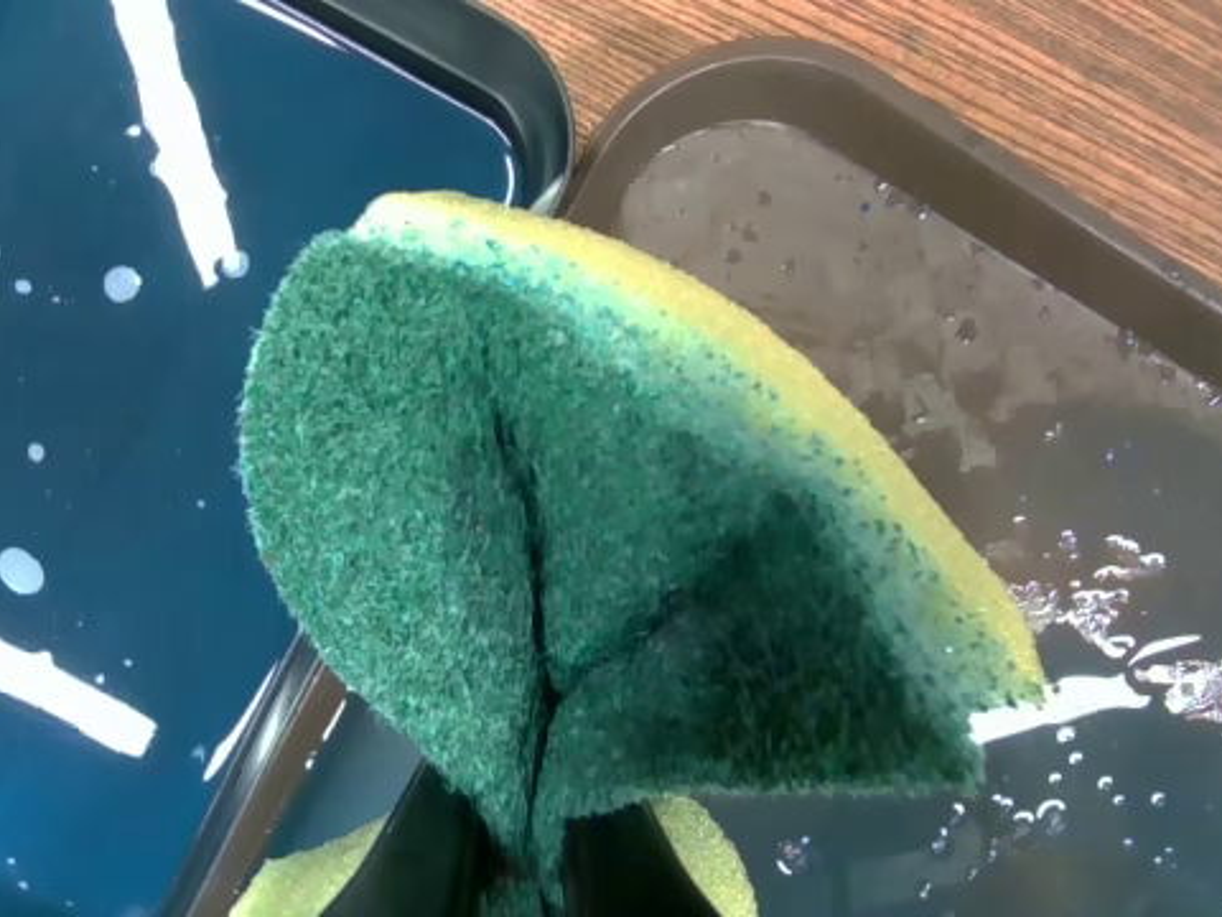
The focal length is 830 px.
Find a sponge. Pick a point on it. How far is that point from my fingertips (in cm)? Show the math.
Where the fingertips would meet: pixel (520, 753), depth ~ 9.5 cm
Sponge: pixel (579, 561), depth ~ 7.1 cm
Ahead = object depth - fingertip depth = 7.1 - 9.5 = -2.4 cm
Right of the fingertips ~ 0.5 cm
Down from the fingertips ~ -2.5 cm
Total distance = sqrt(ahead**2 + right**2 + down**2) = sqrt((-2.4)**2 + 0.5**2 + (-2.5)**2) = 3.5 cm
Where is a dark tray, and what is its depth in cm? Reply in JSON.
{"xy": [1139, 510], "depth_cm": 21.9}
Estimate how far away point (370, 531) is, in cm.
7.4
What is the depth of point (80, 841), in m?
0.218
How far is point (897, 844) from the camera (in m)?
0.229
